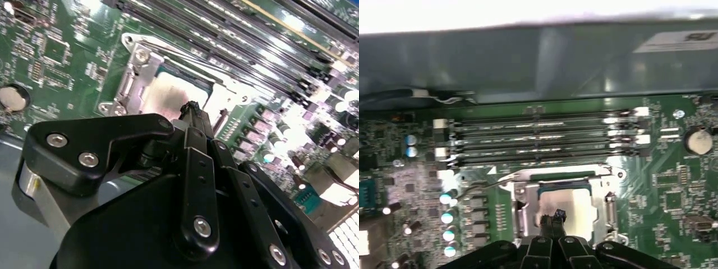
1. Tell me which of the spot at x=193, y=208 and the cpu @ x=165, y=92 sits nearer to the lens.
the spot at x=193, y=208
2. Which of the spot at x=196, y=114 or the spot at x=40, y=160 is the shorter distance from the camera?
the spot at x=40, y=160
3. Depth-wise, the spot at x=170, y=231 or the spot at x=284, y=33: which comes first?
the spot at x=170, y=231
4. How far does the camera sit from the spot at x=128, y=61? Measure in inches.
6.3 inches
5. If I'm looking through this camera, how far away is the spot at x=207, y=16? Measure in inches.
5.6 inches
